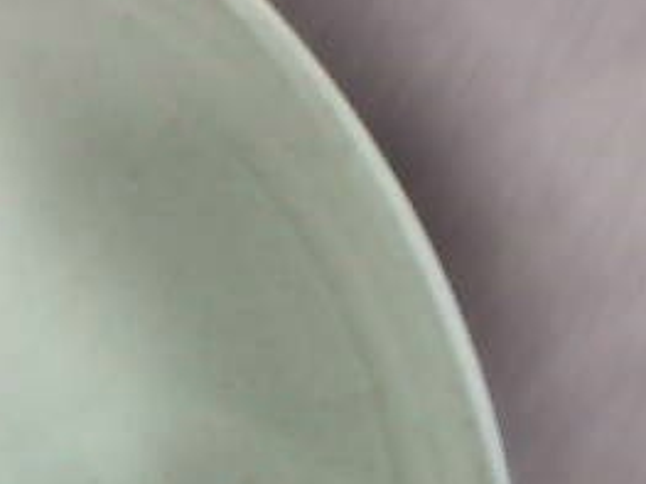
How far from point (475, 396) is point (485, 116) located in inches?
7.18

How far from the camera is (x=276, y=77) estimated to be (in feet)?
0.47

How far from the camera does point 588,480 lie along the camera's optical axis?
0.27 m

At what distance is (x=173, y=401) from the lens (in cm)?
16.4

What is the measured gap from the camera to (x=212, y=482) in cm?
16.1

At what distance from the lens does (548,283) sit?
0.930 ft

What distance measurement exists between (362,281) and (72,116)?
0.159 ft

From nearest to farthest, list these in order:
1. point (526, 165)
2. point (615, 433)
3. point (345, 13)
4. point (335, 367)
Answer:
point (335, 367) < point (615, 433) < point (526, 165) < point (345, 13)

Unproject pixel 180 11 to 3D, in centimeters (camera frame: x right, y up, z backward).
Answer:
(-1.7, 2.9, -15.0)

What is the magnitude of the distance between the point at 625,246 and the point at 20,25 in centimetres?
17.0

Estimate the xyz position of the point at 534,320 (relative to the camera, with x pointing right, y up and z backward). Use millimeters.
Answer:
(54, -20, -281)

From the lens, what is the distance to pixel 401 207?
13.7 cm

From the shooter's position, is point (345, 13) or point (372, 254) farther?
point (345, 13)

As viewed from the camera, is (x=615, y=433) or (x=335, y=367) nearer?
(x=335, y=367)

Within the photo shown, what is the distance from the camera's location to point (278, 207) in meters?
0.15

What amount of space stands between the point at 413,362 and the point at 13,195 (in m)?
0.07

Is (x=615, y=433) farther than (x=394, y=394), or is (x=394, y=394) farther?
(x=615, y=433)

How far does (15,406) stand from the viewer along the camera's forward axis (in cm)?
17.4

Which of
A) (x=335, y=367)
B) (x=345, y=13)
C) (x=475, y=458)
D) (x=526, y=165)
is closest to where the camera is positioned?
(x=475, y=458)

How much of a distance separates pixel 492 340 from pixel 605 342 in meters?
0.03

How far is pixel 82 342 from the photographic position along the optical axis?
0.17 m

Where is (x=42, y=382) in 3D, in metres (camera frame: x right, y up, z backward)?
(-0.041, -0.021, -0.172)

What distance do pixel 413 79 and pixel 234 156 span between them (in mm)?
161
